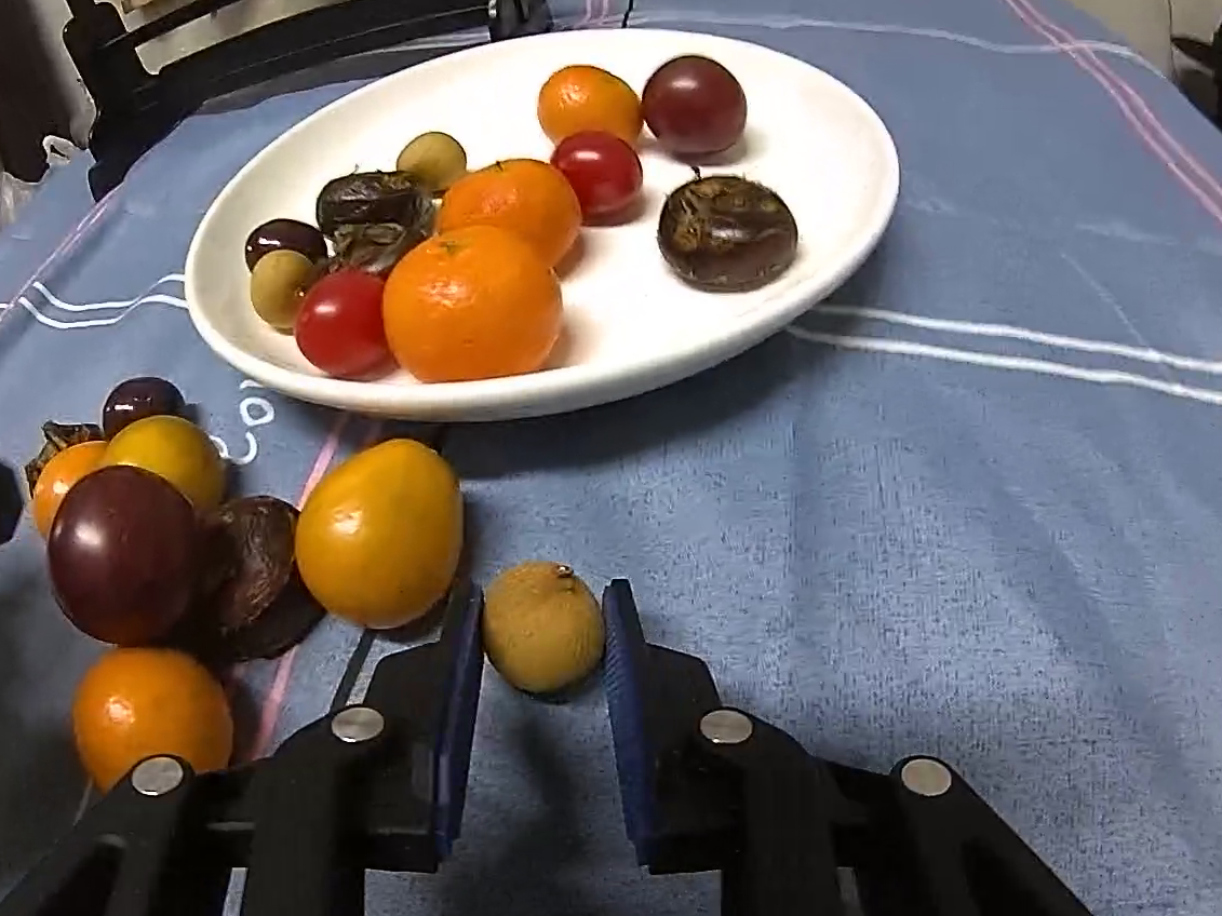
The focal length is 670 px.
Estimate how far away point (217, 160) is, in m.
0.373
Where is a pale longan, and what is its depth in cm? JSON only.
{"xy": [542, 629], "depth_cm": 11.2}
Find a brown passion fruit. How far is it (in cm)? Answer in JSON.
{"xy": [259, 578], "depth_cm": 13.8}
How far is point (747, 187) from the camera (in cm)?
18.5
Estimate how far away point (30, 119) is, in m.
1.058
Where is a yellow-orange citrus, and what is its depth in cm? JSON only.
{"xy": [380, 535], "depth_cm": 12.7}
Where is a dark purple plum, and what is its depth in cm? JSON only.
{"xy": [124, 556], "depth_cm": 11.3}
